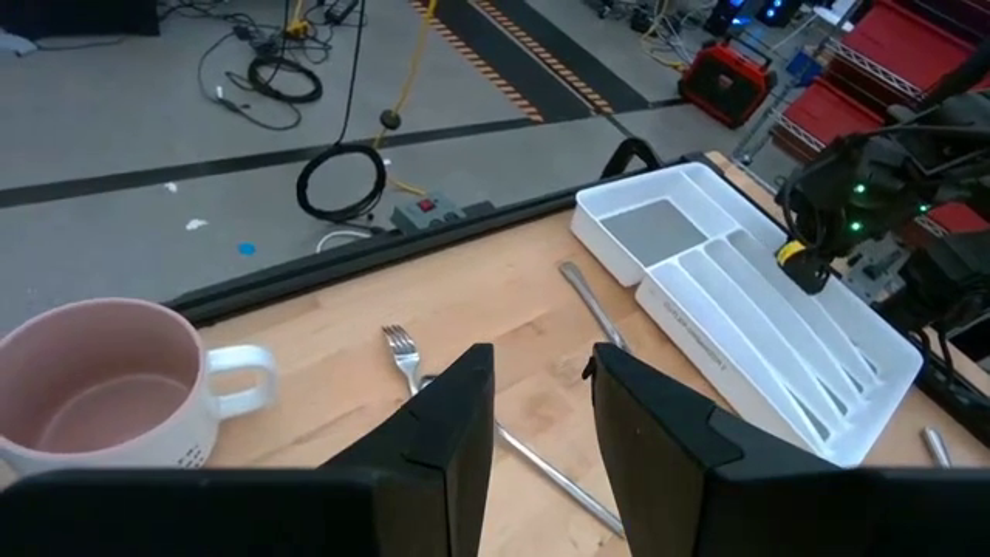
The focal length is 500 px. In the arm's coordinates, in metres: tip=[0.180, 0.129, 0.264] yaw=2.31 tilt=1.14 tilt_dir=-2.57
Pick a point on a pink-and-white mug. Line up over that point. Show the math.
Pink-and-white mug: pixel (112, 404)
Spot straight below the gripper: below the picture
Error right in the picture ≈ -0.175 m
Error up in the picture ≈ 0.097 m
Picture right, in the arm's axes = (cos(yaw), sin(yaw)) = (cos(2.31), sin(2.31)) = (-0.674, 0.739)
Picture up, in the arm's axes = (-sin(yaw), cos(yaw)) = (-0.739, -0.674)
Move = error right × picture right + error up × picture up = -0.175 × (-0.674, 0.739) + 0.097 × (-0.739, -0.674) = (0.046, -0.195) m
Target = tip + move = (0.180, 0.129) + (0.046, -0.195) = (0.226, -0.066) m
Length of the move = √(0.046² + (-0.195)²) = 0.200 m
Lined up to begin with (within 0.02 m)? 0.200 ≥ 0.02, so no
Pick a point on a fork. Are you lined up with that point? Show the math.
Fork: pixel (399, 341)
Spot straight below the gripper: below the picture
Error right in the picture ≈ -0.006 m
Error up in the picture ≈ 0.199 m
Picture right, in the arm's axes = (cos(yaw), sin(yaw)) = (cos(2.31), sin(2.31)) = (-0.674, 0.739)
Picture up, in the arm's axes = (-sin(yaw), cos(yaw)) = (-0.739, -0.674)
Move = error right × picture right + error up × picture up = -0.006 × (-0.674, 0.739) + 0.199 × (-0.739, -0.674) = (-0.143, -0.139) m
Target = tip + move = (0.180, 0.129) + (-0.143, -0.139) = (0.037, -0.010) m
Length of the move = √((-0.143)² + (-0.139)²) = 0.199 m
Lined up (within 0.02 m)? 0.199 ≥ 0.02, so no
